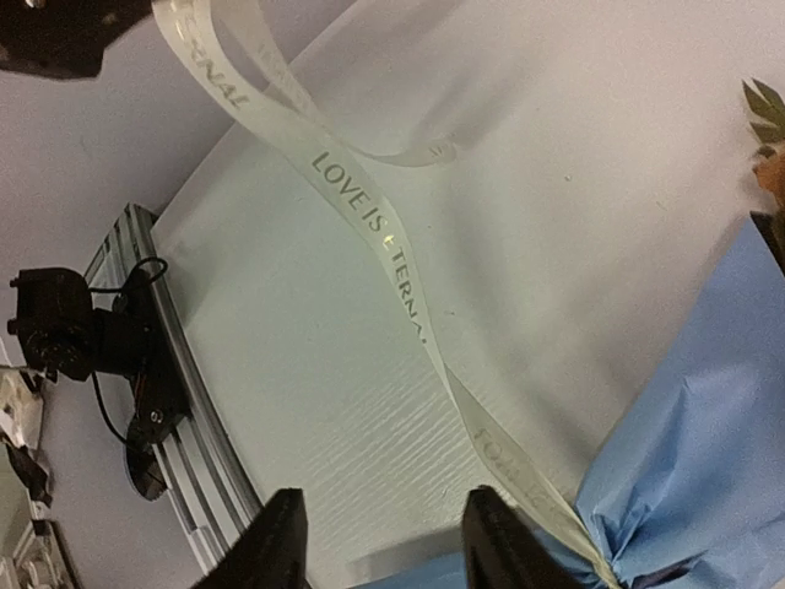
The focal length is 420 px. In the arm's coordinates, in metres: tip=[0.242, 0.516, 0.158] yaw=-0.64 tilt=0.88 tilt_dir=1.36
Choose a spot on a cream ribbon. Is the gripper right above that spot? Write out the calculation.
Cream ribbon: pixel (205, 58)
Where the gripper would land: (509, 455)
Offset right in the picture ~ -0.053 m
Offset up in the picture ~ 0.139 m
Picture right, in the arm's axes = (cos(yaw), sin(yaw)) = (cos(-0.64), sin(-0.64)) = (0.802, -0.597)
Picture up, in the arm's axes = (-sin(yaw), cos(yaw)) = (0.597, 0.802)
Move = offset right * picture right + offset up * picture up = -0.053 * (0.802, -0.597) + 0.139 * (0.597, 0.802) = (0.040, 0.143) m
Target = tip + move = (0.242, 0.516) + (0.040, 0.143) = (0.282, 0.659) m
Length of the move = sqrt(0.040**2 + 0.143**2) = 0.148 m
Lined up (within 0.02 m)? 0.148 >= 0.02, so no
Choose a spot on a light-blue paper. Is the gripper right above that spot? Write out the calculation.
Light-blue paper: pixel (680, 503)
Where the gripper would land: (509, 455)
Offset right in the picture ~ 0.087 m
Offset up in the picture ~ -0.024 m
Picture right, in the arm's axes = (cos(yaw), sin(yaw)) = (cos(-0.64), sin(-0.64)) = (0.802, -0.597)
Picture up, in the arm's axes = (-sin(yaw), cos(yaw)) = (0.597, 0.802)
Move = offset right * picture right + offset up * picture up = 0.087 * (0.802, -0.597) + (-0.024) * (0.597, 0.802) = (0.055, -0.071) m
Target = tip + move = (0.242, 0.516) + (0.055, -0.071) = (0.297, 0.445) m
Length of the move = sqrt(0.055**2 + (-0.071)**2) = 0.090 m
Lined up (within 0.02 m)? 0.090 >= 0.02, so no
